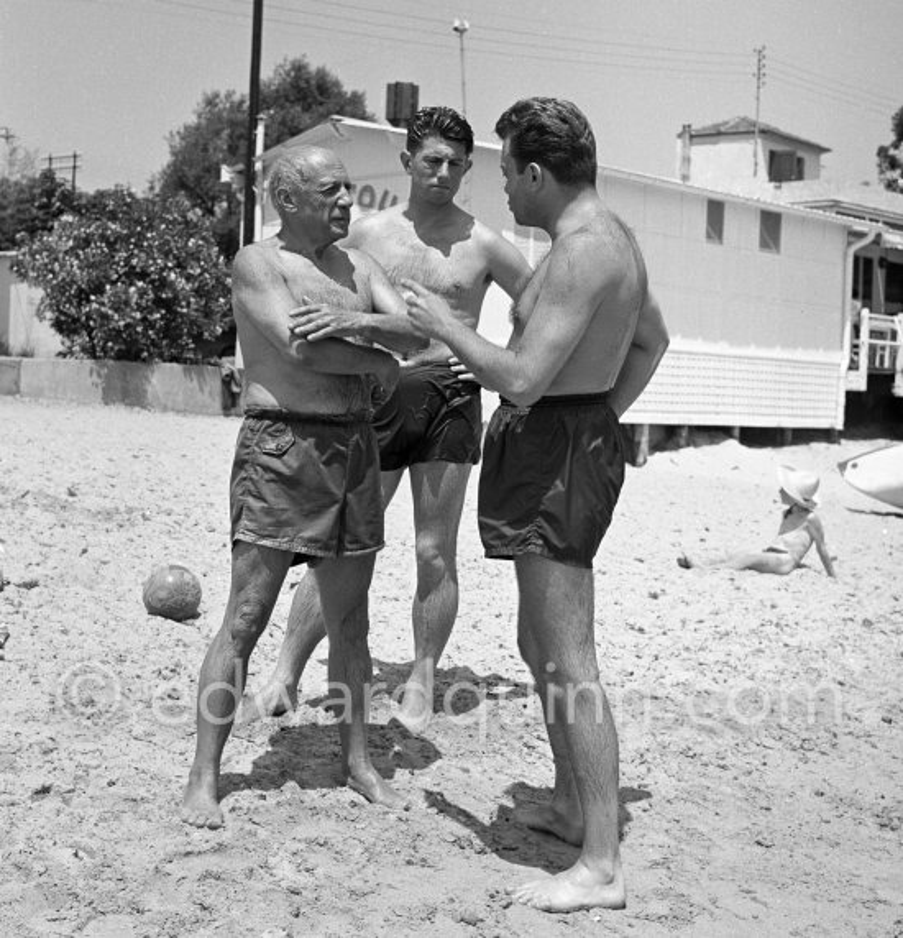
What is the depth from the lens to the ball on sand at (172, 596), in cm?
607.0
